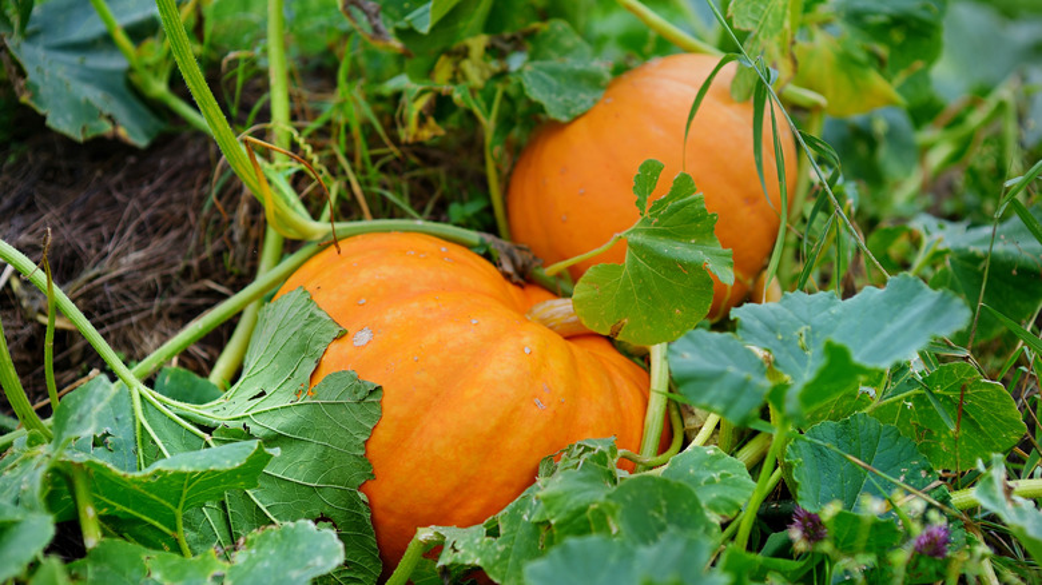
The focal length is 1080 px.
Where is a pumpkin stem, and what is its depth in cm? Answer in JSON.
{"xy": [559, 318], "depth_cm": 88.3}
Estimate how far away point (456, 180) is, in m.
1.141
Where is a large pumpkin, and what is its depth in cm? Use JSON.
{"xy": [461, 378], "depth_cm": 77.5}
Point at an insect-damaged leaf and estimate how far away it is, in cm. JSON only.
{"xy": [657, 269], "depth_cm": 79.3}
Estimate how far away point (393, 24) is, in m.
0.971
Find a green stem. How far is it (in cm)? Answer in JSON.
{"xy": [283, 273], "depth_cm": 90.2}
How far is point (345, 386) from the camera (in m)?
0.765
